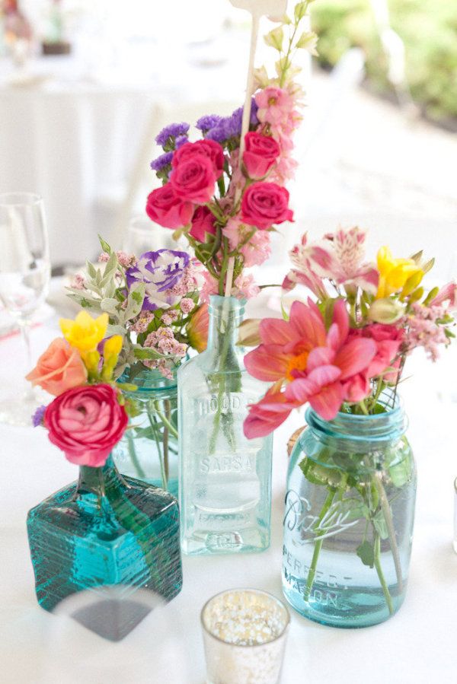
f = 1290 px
Operator: How much jaw opening does the blue mason jar at (x=349, y=516) require? (Unit: m) Round it. Format: JSON
Robot: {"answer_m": 0.09}
Operator: Need the textured teal glass at (x=221, y=444)'s length. (Unit: m) Round it. Format: JSON
Robot: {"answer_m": 0.20}
Operator: Width of the textured teal glass at (x=221, y=444) greater than 0.03m? Format: JSON
Robot: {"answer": true}
Operator: Report the longest visible dimension of the blue mason jar at (x=349, y=516). (Unit: m) Round it. Format: JSON
Robot: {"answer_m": 0.18}
